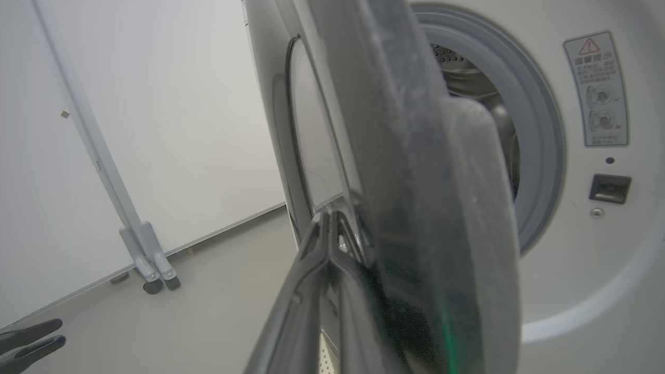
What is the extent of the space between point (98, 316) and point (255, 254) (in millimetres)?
543

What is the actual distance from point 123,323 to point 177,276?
231mm

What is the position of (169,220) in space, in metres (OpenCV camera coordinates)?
(-0.693, 0.142, 1.090)

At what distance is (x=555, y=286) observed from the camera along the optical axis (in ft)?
0.77

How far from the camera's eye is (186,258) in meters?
1.12

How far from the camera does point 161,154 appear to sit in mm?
1022

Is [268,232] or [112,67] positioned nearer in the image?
[112,67]

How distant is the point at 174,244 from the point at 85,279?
1.063ft

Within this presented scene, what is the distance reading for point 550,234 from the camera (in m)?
0.23

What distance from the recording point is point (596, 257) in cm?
20.3

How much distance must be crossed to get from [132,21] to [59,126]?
44.2 centimetres

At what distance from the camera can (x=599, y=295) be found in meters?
0.21

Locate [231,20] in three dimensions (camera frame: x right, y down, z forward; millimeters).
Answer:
(-423, -697, 1064)

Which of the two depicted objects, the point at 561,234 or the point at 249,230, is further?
the point at 249,230

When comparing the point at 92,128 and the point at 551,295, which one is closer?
the point at 551,295

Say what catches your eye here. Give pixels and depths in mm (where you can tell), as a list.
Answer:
- white washing machine (600,250): 200 mm
- door (417,170)

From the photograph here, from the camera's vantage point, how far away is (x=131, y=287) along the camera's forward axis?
97.2 centimetres

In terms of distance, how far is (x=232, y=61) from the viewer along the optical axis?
1.10 meters
